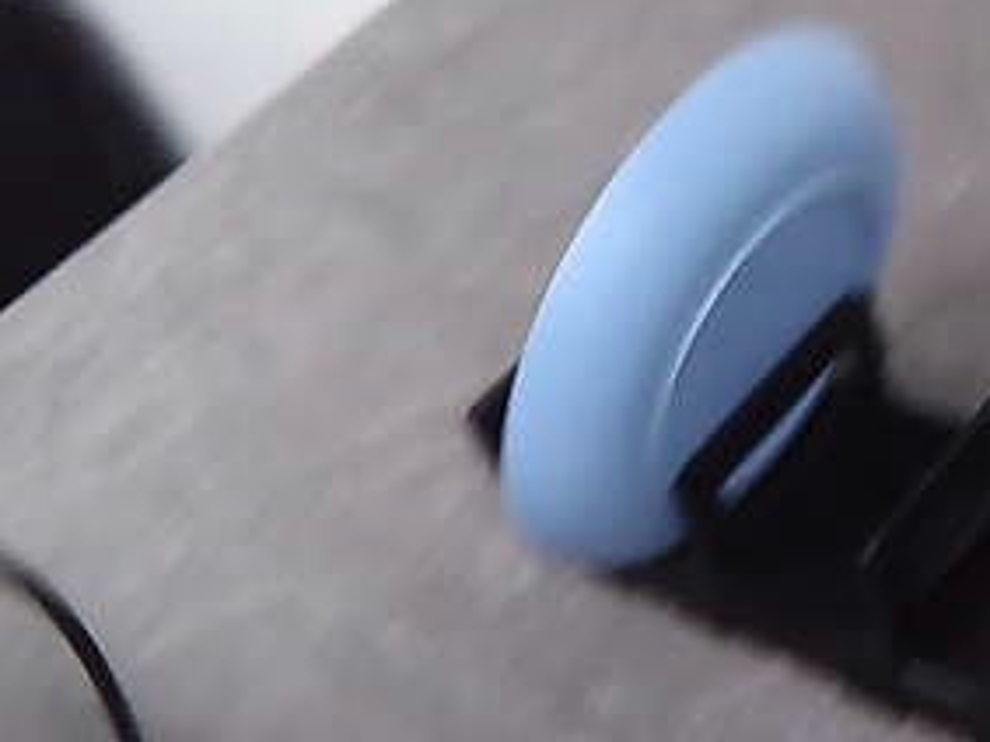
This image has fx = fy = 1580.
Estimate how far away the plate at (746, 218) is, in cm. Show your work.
Real size ~ 18.3 cm
Edges: (520, 523), (870, 63)
Size in pixels = sqrt((870 - 520)**2 + (523 - 63)**2) = 578 px
Depth = focal length * real size / size in pixels = 1580 * 18.3 / 578 = 50.0 cm
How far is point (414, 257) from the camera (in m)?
0.827
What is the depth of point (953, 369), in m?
0.621
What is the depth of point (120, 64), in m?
1.821
